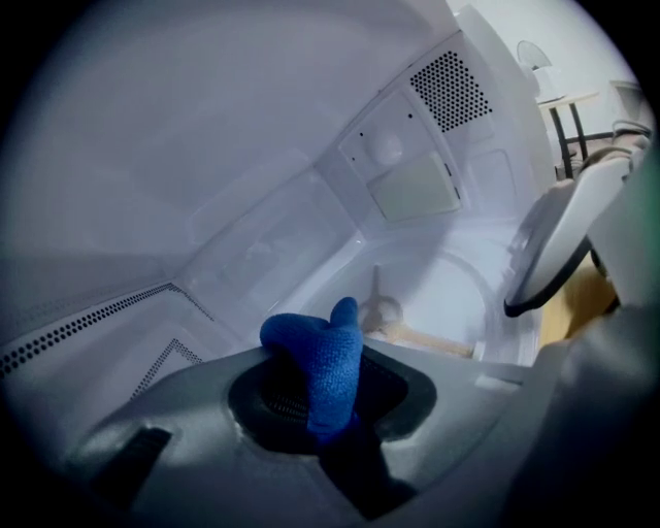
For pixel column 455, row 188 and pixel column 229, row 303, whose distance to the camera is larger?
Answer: pixel column 229, row 303
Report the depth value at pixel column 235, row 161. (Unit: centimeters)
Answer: about 12.1 cm
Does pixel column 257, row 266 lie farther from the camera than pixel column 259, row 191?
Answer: yes
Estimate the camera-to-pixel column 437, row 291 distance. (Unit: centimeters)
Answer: about 12.8 cm
